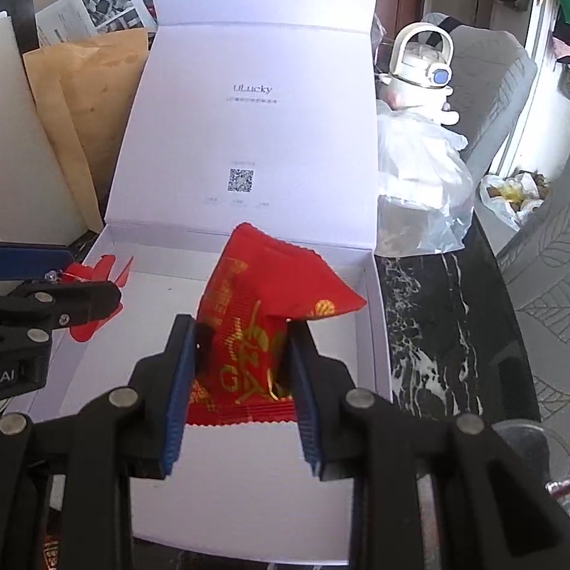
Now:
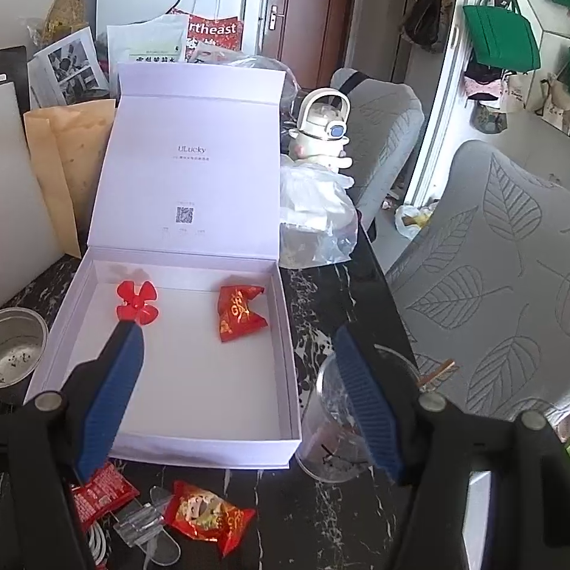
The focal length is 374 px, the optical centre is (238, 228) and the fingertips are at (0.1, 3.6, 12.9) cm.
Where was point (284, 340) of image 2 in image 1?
[378, 366]
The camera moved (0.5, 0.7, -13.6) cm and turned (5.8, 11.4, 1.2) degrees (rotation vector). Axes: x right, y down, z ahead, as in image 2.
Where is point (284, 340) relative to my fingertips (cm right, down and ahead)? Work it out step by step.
Same point in image 1: (378, 366)
Lens distortion: too large to triangulate
Depth by eye ~ 34.7 cm
Right of the camera ~ 4.5 cm
Down from the camera ~ 10.8 cm
From the fingertips = (right, down, depth) - fingertips = (4.5, 10.8, 34.7) - (0.1, 3.6, 12.9) = (4.4, 7.2, 21.8) cm
Is that point where the fingertips would close? no
